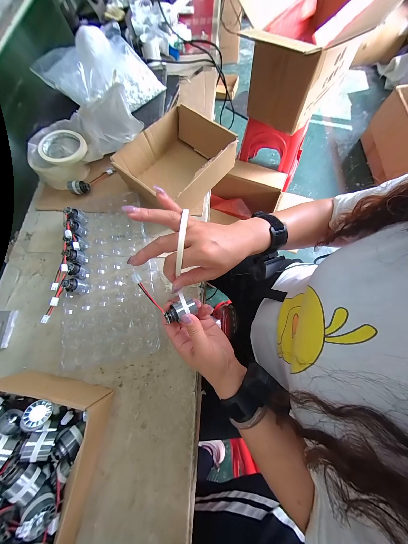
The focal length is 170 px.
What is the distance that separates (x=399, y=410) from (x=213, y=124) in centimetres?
49.9

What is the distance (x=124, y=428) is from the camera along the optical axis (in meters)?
0.288

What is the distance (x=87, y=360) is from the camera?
315mm

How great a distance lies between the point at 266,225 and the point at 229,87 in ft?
6.510

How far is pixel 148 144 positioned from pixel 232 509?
85.2 centimetres

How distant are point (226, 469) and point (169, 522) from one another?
0.839 meters

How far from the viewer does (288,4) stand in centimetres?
67.7

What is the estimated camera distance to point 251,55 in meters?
1.633

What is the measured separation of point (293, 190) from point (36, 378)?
4.979 feet

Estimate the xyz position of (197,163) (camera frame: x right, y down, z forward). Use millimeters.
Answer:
(-16, -281, 450)

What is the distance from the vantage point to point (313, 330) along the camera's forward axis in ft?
0.691

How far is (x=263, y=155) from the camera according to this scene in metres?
1.295

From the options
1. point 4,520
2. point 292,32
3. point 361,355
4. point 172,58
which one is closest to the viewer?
point 361,355

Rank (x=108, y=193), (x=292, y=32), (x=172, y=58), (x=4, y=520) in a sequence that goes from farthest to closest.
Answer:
(x=292, y=32), (x=172, y=58), (x=108, y=193), (x=4, y=520)

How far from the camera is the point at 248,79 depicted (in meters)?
1.577

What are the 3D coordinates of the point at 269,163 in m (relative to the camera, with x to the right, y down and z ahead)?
(0.493, -0.820, 1.321)

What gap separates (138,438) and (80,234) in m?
0.395

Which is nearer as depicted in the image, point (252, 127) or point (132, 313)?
point (132, 313)

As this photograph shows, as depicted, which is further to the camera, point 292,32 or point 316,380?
point 292,32

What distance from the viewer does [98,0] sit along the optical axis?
0.434m

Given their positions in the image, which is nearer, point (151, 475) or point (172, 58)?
point (151, 475)

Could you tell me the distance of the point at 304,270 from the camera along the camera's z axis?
423 mm

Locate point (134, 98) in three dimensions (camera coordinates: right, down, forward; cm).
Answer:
(-16.1, -40.0, 40.1)
